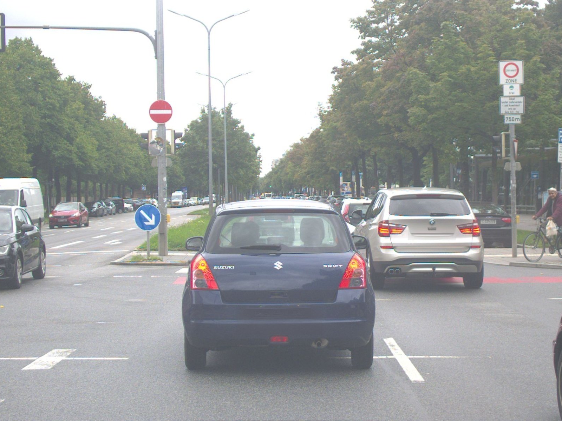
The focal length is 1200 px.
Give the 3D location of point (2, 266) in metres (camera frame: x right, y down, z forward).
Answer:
(-4.52, 0.90, 19.56)

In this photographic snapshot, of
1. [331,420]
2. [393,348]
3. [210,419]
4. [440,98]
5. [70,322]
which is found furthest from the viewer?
[440,98]

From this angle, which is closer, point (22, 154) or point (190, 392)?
point (190, 392)

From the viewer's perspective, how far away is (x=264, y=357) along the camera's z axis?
10.3 m

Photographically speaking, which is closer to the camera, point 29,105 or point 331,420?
point 331,420

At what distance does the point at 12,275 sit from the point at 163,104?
1086 centimetres

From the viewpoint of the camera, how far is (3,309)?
54.0 ft

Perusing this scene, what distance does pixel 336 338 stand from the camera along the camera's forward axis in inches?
380

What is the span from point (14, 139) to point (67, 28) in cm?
3586

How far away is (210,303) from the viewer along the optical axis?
9.76 m

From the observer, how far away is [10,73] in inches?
2883

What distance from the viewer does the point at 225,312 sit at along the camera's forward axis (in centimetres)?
976

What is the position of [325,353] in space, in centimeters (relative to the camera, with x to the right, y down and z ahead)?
(37, 116, 981)

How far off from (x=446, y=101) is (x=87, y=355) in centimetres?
3155

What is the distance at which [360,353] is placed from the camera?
31.8ft

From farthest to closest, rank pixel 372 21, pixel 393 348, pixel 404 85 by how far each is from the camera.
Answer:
1. pixel 372 21
2. pixel 404 85
3. pixel 393 348

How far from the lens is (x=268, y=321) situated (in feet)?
31.7

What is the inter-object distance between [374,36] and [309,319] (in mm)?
57884

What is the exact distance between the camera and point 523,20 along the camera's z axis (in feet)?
144

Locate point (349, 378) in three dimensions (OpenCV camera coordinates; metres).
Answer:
(0.58, 1.41, 10.17)

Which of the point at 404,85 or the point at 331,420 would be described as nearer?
the point at 331,420

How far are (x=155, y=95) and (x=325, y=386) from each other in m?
20.6

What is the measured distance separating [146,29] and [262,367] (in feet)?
67.4
